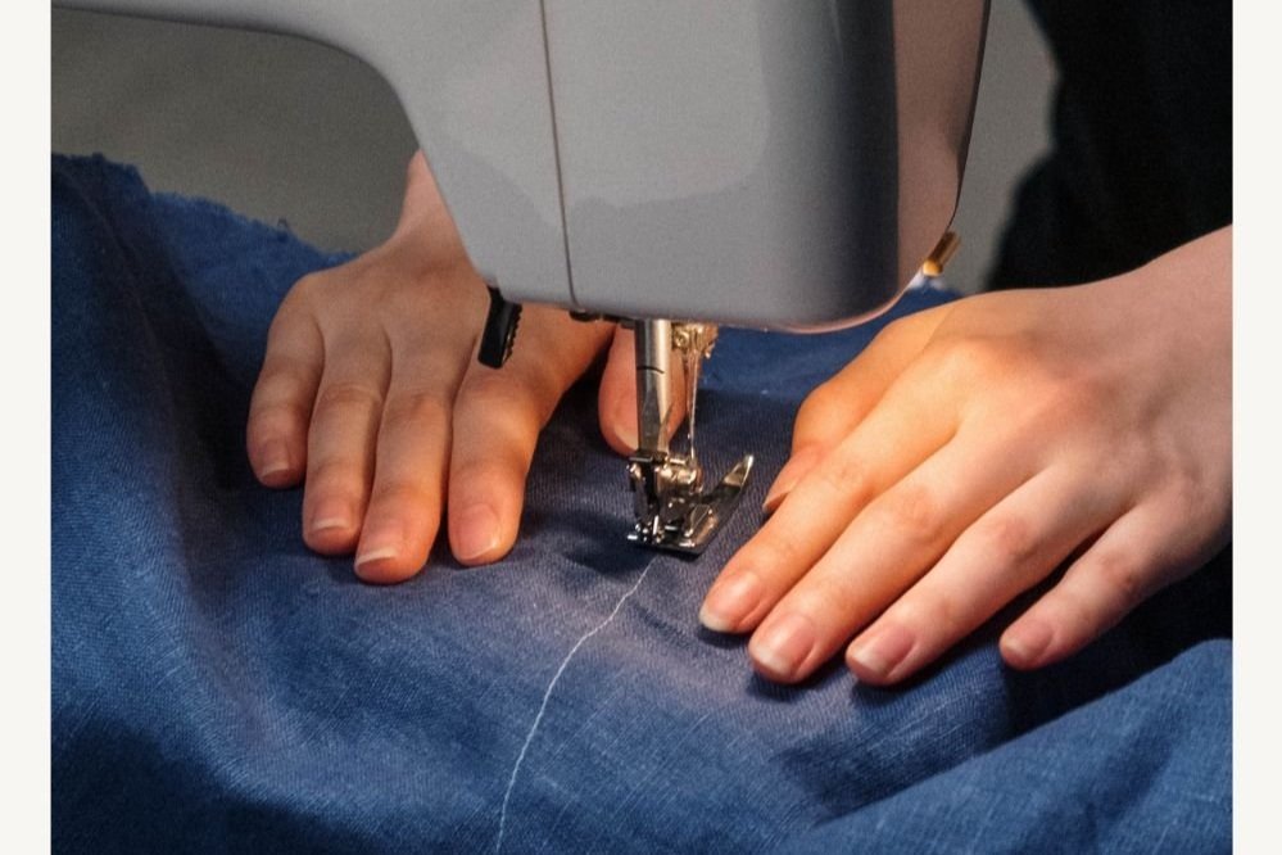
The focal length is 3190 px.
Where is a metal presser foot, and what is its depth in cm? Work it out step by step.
Pixel: (664, 467)
Edges: (664, 321), (682, 550)
Apparent size = √((682 − 664)² + (550 − 321)²) = 230 px
Real size ≈ 6.5 cm
Depth = focal length × real size ÷ apparent size = 3190 × 6.5 ÷ 230 = 90.2 cm
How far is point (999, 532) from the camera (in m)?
0.871
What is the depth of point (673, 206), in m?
0.812
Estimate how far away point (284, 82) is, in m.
1.288
